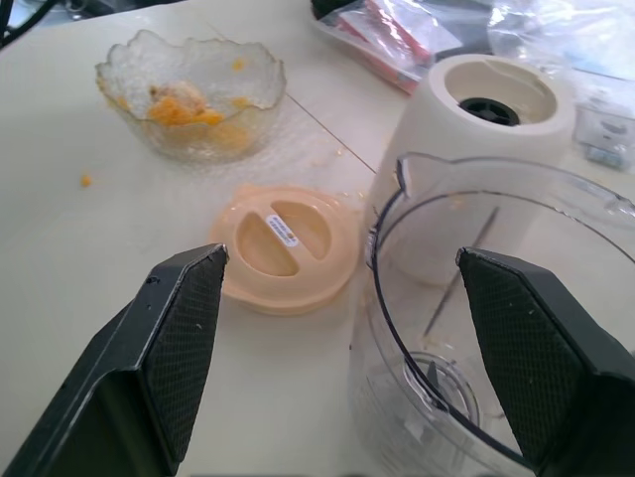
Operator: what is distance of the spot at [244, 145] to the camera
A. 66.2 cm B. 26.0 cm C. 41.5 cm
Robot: C. 41.5 cm
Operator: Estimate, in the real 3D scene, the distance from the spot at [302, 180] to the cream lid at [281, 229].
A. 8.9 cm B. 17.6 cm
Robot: A. 8.9 cm
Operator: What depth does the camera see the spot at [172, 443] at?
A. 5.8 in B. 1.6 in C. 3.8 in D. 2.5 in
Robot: D. 2.5 in
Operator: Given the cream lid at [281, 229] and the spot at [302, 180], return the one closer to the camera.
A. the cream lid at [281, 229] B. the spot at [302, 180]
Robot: A. the cream lid at [281, 229]
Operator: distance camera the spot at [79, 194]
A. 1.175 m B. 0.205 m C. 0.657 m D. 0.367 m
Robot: D. 0.367 m
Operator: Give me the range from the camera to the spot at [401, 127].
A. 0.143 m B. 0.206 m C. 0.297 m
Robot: C. 0.297 m
